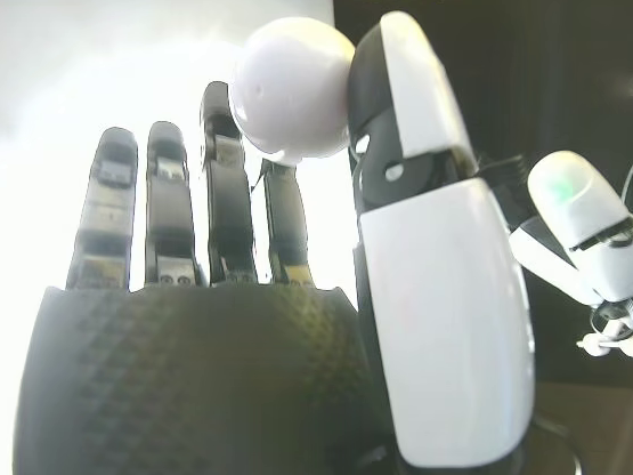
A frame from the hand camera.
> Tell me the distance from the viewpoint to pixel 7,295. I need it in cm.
27.5
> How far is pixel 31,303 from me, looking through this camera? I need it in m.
0.286
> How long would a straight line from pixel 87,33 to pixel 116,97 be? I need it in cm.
5.3
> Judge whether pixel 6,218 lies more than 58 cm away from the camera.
no
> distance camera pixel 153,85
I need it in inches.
13.2
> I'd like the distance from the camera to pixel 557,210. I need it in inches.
8.9
